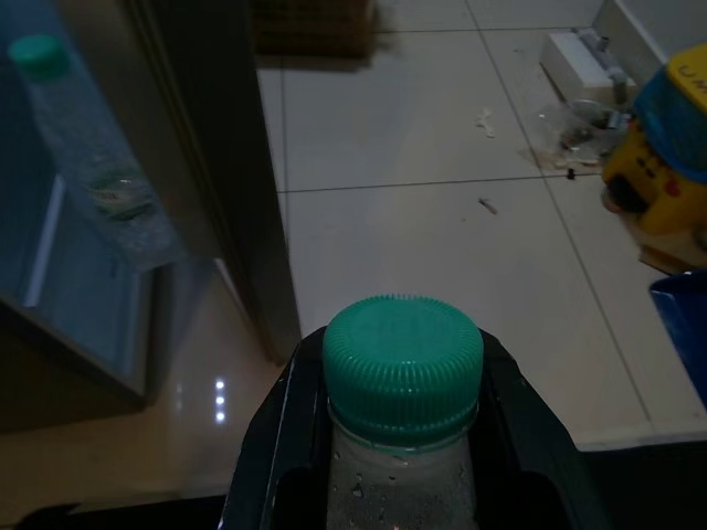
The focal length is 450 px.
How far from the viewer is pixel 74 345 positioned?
1.298ft

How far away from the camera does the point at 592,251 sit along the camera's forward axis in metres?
0.80

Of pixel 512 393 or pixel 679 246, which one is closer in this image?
pixel 512 393

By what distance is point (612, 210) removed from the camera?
33.21 inches

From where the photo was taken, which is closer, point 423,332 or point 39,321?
point 423,332

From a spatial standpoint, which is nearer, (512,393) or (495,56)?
(512,393)

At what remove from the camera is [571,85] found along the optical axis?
909 mm

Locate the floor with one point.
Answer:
[442, 221]

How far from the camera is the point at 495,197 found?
84.8cm

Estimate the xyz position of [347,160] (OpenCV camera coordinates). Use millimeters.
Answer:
(-21, -192, 872)

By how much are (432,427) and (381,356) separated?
14mm

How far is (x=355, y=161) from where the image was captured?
872mm

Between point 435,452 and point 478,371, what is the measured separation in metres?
0.01

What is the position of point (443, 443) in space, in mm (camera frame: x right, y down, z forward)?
(13, 29, 69)

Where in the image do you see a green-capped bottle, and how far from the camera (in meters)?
(403, 370), 0.063 meters

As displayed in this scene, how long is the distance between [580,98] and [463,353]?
3.263ft

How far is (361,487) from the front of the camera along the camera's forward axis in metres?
0.07

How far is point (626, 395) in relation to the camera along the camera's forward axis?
0.67m

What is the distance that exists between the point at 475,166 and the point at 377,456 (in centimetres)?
86.7
